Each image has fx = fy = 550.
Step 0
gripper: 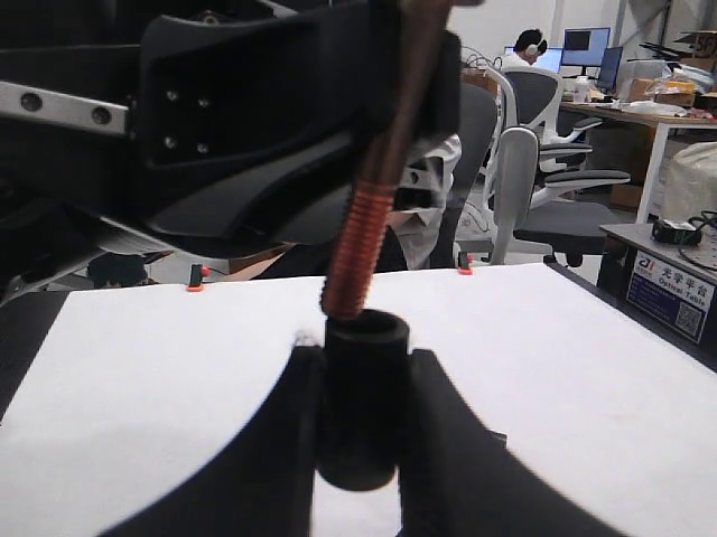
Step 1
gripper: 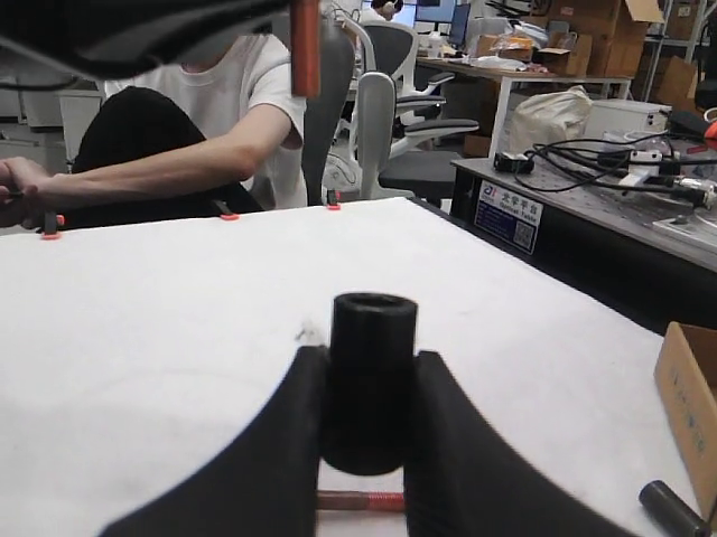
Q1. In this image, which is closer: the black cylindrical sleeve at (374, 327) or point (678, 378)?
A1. black cylindrical sleeve at (374, 327)

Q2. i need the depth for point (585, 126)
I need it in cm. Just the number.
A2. 319.2

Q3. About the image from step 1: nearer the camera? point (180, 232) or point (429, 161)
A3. point (180, 232)

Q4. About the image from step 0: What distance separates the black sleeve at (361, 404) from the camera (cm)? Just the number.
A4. 10.2

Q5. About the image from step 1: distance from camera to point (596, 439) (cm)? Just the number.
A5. 35.5

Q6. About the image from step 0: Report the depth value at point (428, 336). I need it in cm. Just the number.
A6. 54.8

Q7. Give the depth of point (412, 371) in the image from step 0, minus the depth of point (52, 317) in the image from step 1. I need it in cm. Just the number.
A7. -34.7

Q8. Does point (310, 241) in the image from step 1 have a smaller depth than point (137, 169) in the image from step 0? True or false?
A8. false

